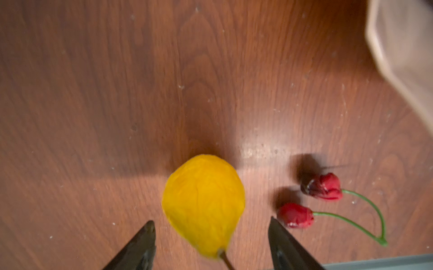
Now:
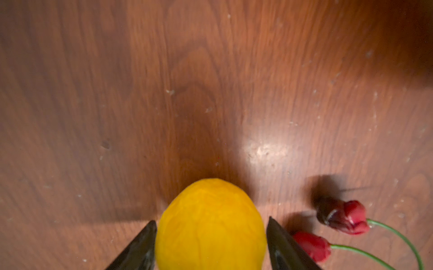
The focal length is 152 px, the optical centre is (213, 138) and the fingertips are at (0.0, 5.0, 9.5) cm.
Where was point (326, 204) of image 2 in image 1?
[306, 177]
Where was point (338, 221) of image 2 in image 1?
[316, 188]
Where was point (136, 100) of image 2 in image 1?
[156, 94]
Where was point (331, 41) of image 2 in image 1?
[302, 45]
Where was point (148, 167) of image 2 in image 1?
[164, 146]
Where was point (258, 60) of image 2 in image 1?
[246, 62]
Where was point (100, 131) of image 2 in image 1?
[130, 117]
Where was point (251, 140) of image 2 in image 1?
[243, 124]
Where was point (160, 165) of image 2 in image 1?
[173, 144]
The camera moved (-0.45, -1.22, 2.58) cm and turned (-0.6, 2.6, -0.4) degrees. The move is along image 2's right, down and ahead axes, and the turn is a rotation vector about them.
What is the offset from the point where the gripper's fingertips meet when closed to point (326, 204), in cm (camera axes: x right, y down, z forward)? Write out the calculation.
Match in image 1: (306, 177)
Lens distortion: small
Corrected for the turn = (306, 177) rotated by (0.6, -2.6, 0.4) degrees = (296, 175)
Parallax in x = 296 − 326 = -30 px
Pixels from centre = 296 − 213 = 83 px
Depth = (focal length × move right − pixels from centre × move ahead) / parallax = (152 × (-0.45) − 83 × 2.58) / (-30) = (-68.4 − 214.14) / (-30) = -282.54 / (-30) = 9.4 cm
Right of the camera ≈ 7.0 cm
Down from the camera ≈ 3.9 cm
Offset = (right, down, depth) − fingertips = (7.0, 3.9, 9.4) − (0.0, 5.0, 9.5) = (7.0, -1.1, -0.1) cm
Is that point where the fingertips would close? no
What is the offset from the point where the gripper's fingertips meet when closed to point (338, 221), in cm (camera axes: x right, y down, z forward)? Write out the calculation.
Match in image 1: (316, 188)
Lens distortion: small
Corrected for the turn = (316, 188) rotated by (0.6, -2.6, 0.4) degrees = (306, 186)
Parallax in y = 186 − 221 = -35 px
Pixels from centre = 186 − 138 = 48 px
Depth = (focal length × move down − pixels from centre × move ahead) / parallax = (152 × (-1.22) − 48 × 2.58) / (-35) = (-185.44 − 123.84) / (-35) = -309.28 / (-35) = 8.8 cm
Right of the camera ≈ 7.3 cm
Down from the camera ≈ 4.5 cm
Offset = (right, down, depth) − fingertips = (7.3, 4.5, 8.8) − (0.0, 5.0, 9.5) = (7.3, -0.5, -0.7) cm
Is that point where the fingertips would close? no
